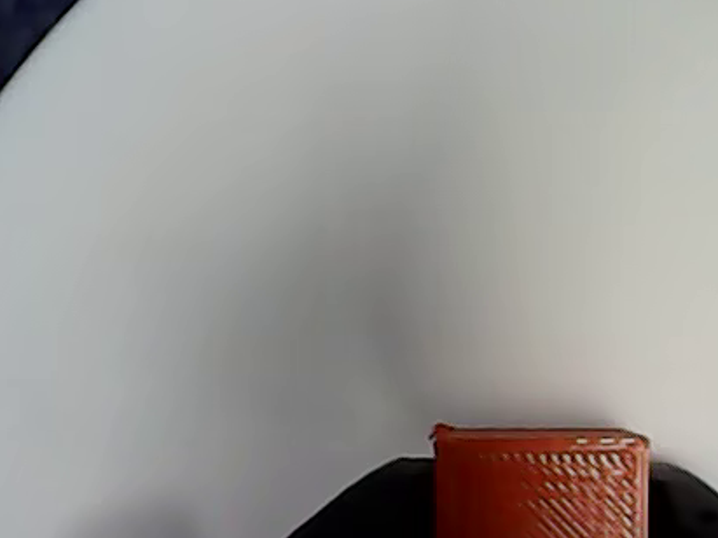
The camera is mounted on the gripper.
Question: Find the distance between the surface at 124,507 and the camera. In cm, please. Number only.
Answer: 11.6

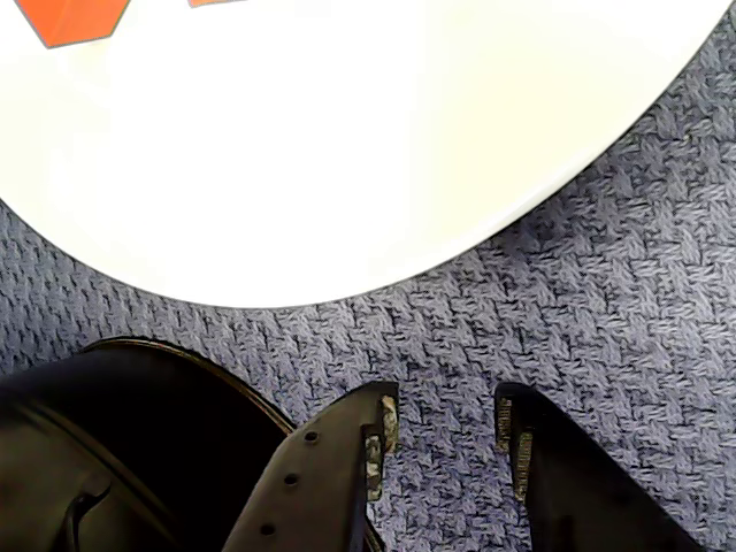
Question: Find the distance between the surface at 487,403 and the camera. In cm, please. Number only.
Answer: 12.9

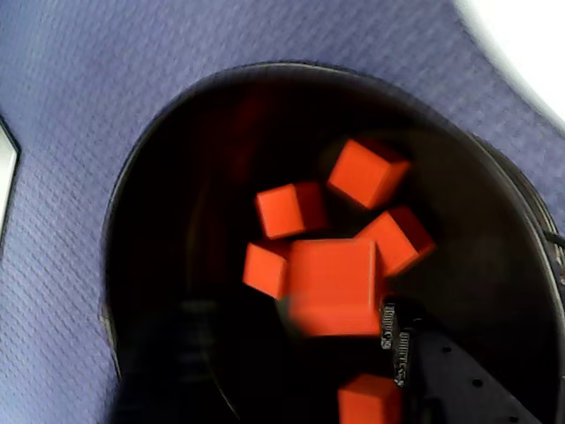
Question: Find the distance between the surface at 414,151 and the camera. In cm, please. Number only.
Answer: 17.7

